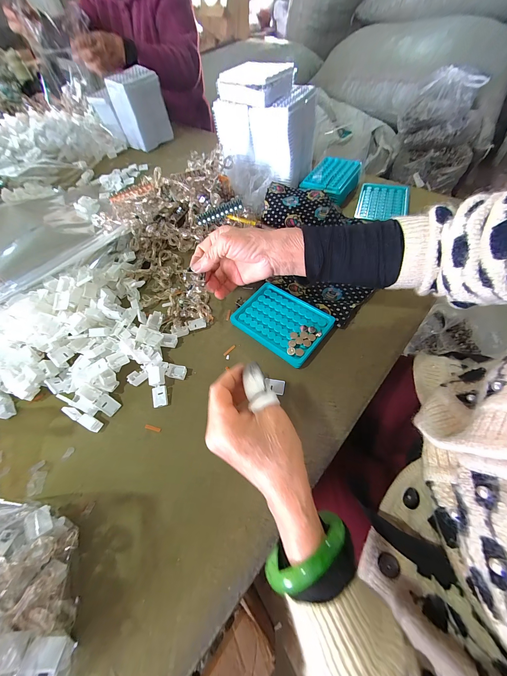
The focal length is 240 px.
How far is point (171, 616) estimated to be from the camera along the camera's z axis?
0.733 ft

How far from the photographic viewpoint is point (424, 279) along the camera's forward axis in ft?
0.990

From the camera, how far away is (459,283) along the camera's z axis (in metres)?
0.269

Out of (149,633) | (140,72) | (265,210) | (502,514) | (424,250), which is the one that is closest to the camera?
(502,514)

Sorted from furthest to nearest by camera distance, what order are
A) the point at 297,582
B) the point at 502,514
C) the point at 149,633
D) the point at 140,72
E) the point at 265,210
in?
1. the point at 140,72
2. the point at 265,210
3. the point at 149,633
4. the point at 297,582
5. the point at 502,514

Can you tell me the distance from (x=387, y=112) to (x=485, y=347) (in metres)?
1.590

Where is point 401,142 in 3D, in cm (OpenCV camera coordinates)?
(85.5, -112.8, 139.3)

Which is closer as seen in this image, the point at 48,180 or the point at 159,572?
the point at 159,572

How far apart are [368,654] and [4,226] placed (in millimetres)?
882

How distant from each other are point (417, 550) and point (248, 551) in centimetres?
17.2

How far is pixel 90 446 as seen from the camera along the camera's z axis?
12.22 inches

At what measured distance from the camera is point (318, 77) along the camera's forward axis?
141.9 cm

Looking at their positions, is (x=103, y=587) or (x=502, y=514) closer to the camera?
(x=502, y=514)

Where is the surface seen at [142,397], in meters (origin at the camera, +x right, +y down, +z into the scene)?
(-0.157, 0.084, 0.340)

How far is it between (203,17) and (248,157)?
217.9 cm

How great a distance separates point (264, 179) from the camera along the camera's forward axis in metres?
0.535

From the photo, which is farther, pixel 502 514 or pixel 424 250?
pixel 424 250

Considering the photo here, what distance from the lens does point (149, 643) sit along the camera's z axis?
21.5cm

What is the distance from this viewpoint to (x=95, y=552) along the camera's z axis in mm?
252

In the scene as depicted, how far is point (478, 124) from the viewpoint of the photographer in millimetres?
1254

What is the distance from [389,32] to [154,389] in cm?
244.7

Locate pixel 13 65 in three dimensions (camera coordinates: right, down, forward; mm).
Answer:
(-1204, -1367, 1207)

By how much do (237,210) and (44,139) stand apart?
0.929 metres
